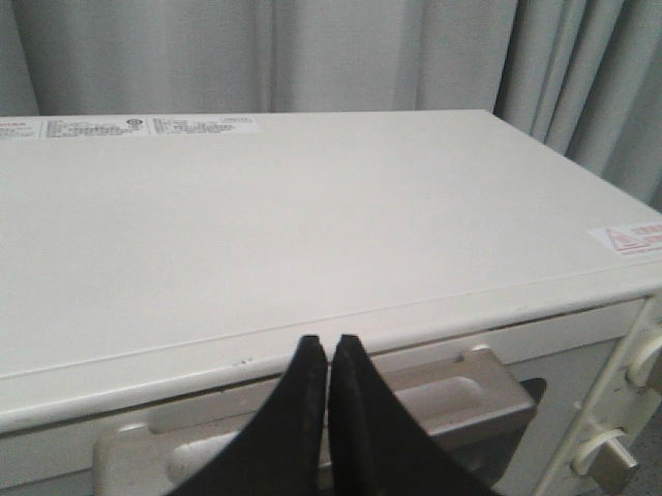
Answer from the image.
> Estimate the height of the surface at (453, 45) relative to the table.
16 millimetres
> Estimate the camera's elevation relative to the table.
116 millimetres
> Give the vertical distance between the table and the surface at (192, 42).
25 millimetres
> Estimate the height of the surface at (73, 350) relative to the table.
0 millimetres
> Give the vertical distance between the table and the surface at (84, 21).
28 millimetres
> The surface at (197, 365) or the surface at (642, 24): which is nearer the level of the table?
The surface at (197, 365)
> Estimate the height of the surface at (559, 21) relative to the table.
43 millimetres
